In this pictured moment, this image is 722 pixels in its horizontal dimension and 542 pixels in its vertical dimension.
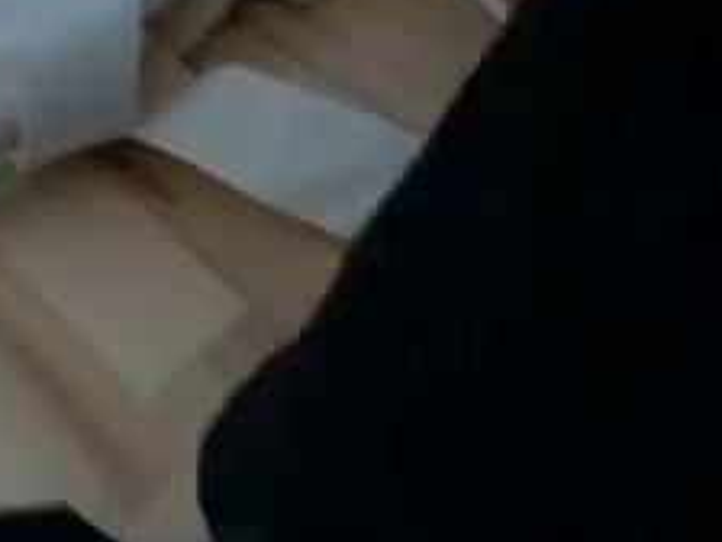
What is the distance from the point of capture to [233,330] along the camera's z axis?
296mm

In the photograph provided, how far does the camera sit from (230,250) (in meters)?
0.313

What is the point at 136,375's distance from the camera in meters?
0.295

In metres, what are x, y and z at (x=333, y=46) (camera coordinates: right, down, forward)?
(-0.010, -0.071, 0.348)

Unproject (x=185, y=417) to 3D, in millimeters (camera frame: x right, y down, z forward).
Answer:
(-49, 40, 283)

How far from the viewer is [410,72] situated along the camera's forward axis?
1.084 ft

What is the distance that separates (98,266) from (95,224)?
0.70 inches

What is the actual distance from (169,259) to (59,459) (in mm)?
70

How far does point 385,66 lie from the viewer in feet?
1.099

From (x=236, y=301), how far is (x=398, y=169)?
0.192 ft

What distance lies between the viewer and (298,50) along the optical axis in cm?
35.1

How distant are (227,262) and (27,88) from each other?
84mm

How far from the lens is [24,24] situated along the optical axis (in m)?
0.329

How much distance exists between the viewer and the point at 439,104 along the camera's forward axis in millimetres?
319

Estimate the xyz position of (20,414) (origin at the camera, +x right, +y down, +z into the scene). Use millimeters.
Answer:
(-101, 42, 299)

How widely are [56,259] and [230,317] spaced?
0.070 m

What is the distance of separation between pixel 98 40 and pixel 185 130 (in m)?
0.038

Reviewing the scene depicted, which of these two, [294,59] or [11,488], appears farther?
[294,59]

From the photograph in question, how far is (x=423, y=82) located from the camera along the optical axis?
326 millimetres

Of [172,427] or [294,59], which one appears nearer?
[172,427]
